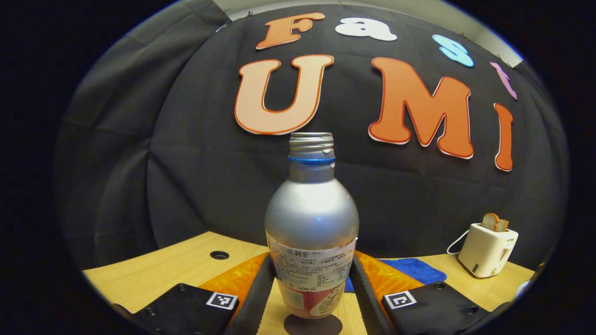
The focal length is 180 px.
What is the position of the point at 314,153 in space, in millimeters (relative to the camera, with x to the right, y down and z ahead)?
(9, -8, 93)

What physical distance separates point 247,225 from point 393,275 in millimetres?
484

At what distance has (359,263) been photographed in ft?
0.347

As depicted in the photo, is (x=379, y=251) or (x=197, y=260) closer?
(x=197, y=260)

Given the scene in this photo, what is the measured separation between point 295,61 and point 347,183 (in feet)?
1.580

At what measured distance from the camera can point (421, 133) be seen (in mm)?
387

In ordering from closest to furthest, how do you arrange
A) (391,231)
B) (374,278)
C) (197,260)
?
(374,278)
(197,260)
(391,231)

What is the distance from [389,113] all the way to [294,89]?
0.292 m

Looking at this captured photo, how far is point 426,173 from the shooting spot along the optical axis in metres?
0.393

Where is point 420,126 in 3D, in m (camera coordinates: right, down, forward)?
(0.343, -0.141, 0.387)

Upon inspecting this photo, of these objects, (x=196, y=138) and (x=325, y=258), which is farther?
(x=196, y=138)

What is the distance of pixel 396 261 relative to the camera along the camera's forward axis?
369 millimetres

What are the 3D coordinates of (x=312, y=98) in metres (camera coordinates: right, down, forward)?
(0.040, -0.230, 0.466)

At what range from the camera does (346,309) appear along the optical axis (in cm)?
19.6

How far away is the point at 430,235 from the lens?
1.274ft

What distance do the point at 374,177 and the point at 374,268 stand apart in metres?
0.366

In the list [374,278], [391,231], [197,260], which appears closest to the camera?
[374,278]

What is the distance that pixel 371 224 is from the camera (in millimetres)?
425

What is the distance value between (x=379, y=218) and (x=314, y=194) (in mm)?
416

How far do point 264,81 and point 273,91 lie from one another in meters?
0.065

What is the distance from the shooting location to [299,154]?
0.312 ft

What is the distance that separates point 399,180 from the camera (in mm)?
411

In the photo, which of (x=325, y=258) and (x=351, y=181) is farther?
(x=351, y=181)
